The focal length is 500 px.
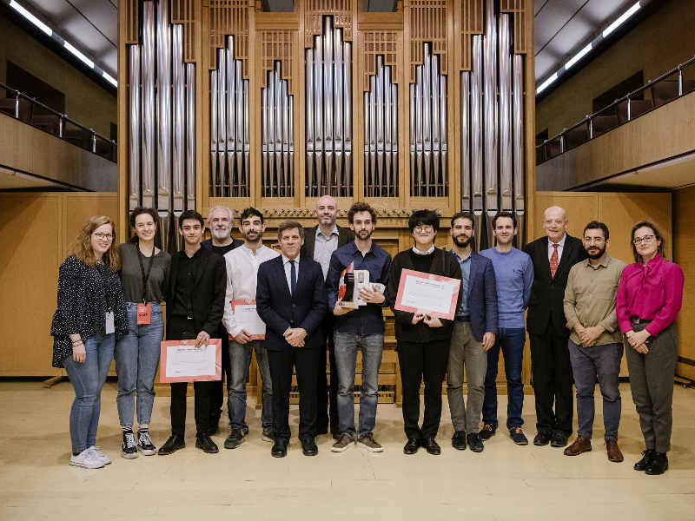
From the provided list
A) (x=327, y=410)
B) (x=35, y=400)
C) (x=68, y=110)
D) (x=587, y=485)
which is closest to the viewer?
(x=587, y=485)

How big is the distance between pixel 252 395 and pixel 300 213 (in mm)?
1983

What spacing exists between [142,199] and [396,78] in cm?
291

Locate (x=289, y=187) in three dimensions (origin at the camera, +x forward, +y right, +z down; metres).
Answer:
(5.25, -0.60, -0.76)

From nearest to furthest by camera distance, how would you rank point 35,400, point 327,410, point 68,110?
point 327,410
point 35,400
point 68,110

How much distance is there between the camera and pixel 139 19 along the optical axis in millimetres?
5274

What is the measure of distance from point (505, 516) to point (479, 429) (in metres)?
1.22

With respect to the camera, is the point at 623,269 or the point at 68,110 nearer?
the point at 623,269

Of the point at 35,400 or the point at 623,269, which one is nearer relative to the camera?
the point at 623,269

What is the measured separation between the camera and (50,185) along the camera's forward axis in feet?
19.4

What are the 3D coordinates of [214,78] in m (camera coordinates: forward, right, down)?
(5.21, -1.38, -1.89)

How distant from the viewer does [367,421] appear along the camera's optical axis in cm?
361

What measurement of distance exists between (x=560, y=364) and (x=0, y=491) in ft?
12.3

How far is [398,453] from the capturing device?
11.6 ft

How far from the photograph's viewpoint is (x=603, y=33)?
795cm

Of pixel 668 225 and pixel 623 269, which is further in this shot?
pixel 668 225

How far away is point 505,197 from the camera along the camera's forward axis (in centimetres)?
512

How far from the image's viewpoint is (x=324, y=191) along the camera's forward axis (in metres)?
5.22

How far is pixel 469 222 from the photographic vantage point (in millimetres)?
3534

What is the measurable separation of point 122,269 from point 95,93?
7687 millimetres

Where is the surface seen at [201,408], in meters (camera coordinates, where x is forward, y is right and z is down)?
(3.62, -1.06, 1.07)

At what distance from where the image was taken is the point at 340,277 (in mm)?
3501

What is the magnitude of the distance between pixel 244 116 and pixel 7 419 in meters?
3.56
